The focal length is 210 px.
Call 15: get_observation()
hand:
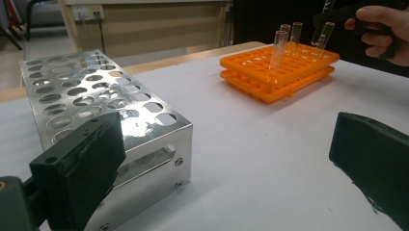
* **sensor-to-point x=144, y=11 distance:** 1481 mm.
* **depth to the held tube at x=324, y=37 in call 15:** 376 mm.
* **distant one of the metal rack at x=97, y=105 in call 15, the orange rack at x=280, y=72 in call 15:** The orange rack.
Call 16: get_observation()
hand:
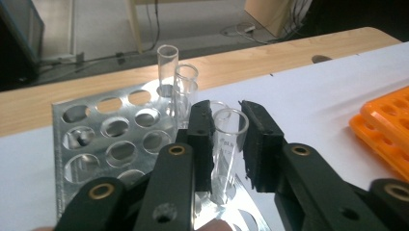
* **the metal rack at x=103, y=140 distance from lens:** 141 mm.
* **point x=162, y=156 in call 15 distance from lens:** 174 mm.
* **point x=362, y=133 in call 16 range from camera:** 235 mm.
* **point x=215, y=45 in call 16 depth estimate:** 1648 mm.
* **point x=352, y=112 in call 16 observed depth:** 285 mm.
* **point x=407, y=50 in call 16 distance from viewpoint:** 414 mm.
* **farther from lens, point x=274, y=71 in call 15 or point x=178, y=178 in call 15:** Point x=274, y=71 in call 15.
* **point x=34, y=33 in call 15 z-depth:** 3366 mm.
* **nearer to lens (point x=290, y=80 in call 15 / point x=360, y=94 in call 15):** Point x=290, y=80 in call 15.
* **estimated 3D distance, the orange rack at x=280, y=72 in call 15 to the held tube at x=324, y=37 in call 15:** 118 mm.
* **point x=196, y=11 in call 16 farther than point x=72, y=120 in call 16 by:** 1897 mm.
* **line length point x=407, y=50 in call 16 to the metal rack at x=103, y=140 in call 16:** 564 mm.
